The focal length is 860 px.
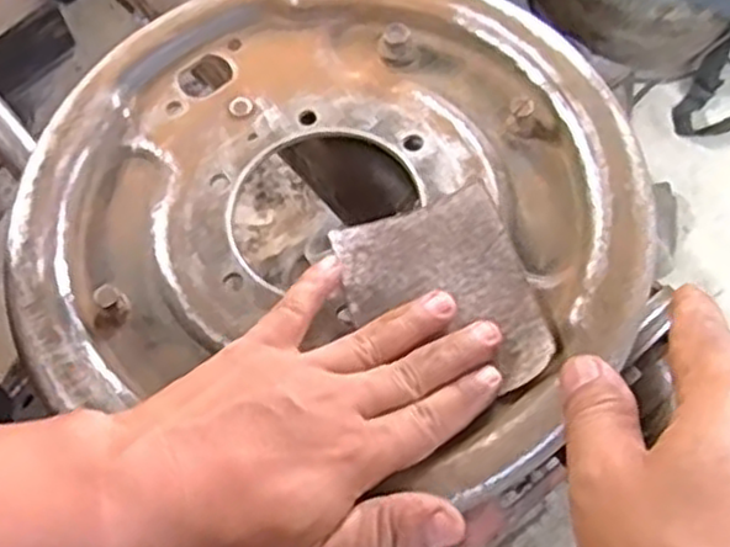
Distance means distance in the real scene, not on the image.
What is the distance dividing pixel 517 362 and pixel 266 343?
10.9 cm

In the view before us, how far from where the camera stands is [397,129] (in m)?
0.43

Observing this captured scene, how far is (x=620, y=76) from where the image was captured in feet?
2.79

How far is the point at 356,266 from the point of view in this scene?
0.40m

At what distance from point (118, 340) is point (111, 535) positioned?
0.434ft

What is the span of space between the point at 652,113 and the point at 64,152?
0.61 m

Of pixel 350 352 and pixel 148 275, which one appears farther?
pixel 148 275

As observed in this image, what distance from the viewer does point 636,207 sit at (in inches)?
15.33

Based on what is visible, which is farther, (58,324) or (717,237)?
(717,237)

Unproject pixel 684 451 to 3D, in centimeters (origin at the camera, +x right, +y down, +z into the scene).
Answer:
(8.3, 4.6, 21.9)

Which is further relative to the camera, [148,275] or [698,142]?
[698,142]

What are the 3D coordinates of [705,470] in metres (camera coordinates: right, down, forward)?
(0.085, 0.049, 0.212)

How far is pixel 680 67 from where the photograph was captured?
84.8 cm

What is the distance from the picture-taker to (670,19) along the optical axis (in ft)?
2.60

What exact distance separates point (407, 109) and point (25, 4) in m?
0.43

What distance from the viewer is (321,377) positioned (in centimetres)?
34.0

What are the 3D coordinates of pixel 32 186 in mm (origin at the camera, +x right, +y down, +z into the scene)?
(-162, -43, 424)

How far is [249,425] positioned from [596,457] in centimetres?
12.9

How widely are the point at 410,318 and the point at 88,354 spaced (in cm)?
14.4

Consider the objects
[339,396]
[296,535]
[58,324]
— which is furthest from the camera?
[58,324]

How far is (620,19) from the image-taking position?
807 millimetres

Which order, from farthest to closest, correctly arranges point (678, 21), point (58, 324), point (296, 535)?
point (678, 21), point (58, 324), point (296, 535)

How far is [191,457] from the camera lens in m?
0.30
